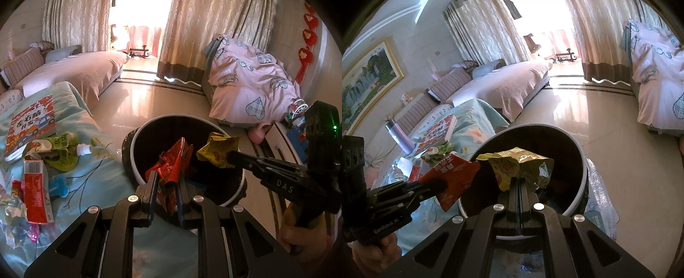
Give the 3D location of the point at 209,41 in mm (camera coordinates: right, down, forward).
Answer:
(581, -1284, 1281)

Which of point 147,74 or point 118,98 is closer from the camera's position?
point 118,98

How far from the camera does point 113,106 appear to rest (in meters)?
1.099

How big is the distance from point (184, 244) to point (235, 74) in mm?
1203

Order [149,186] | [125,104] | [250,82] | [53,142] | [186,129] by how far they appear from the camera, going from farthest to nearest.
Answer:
[125,104]
[250,82]
[186,129]
[53,142]
[149,186]

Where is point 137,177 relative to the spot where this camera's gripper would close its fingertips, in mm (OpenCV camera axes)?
(-36, 13, 34)

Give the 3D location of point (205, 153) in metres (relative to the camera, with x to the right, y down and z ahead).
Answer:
(0.055, 0.017, 0.170)

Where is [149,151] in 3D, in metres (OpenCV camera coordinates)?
(-0.030, 0.020, 0.253)

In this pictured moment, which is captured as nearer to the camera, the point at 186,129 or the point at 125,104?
the point at 186,129

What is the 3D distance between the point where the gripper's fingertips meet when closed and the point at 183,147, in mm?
34

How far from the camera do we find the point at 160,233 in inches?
5.44

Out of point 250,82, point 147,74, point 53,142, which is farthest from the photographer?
point 147,74

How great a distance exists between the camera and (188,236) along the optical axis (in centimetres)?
14.3

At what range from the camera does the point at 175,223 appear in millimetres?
149

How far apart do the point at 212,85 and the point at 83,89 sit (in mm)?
1155

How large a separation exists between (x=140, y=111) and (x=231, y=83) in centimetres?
79.9

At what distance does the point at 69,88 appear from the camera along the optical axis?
36.2cm

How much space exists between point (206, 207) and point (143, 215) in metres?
0.037

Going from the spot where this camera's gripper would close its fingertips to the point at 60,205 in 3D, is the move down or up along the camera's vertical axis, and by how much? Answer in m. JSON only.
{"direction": "down", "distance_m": 0.060}

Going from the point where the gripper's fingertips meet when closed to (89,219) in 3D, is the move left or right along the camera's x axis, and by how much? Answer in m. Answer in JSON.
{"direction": "left", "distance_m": 0.040}

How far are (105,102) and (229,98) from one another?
1087 millimetres

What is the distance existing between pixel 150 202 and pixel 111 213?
2.6 cm

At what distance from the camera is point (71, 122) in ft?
0.757

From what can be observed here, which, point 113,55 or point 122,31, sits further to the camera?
point 122,31

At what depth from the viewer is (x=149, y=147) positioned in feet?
0.823

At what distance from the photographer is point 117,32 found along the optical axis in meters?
2.136

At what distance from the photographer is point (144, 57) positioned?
2577 millimetres
